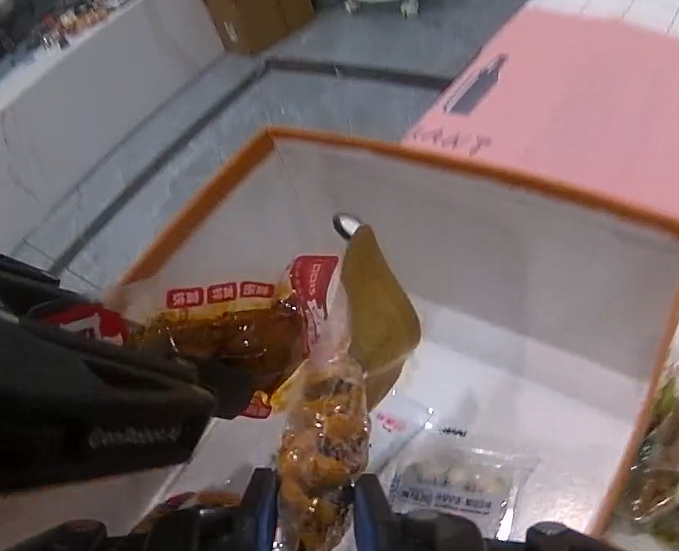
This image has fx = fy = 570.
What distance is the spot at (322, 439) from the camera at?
I'd say 13.6cm.
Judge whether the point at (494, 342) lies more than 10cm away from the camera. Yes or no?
yes
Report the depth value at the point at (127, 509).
Depth: 27.4cm.
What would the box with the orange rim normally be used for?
Holding or storing items
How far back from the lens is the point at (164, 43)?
146.2cm.
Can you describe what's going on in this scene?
A gripper is holding a clear packet of food over a white box with an orange rim, and a dark arm-like device reaches in from the left. Other packaged items are in or above the box, including a packet with red labels and a clear pack of round white pieces. A pink surface and a grey tiled floor are visible beyond the box.
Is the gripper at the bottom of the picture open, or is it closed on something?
It looks closed on a clear packet of brownish-yellow food.
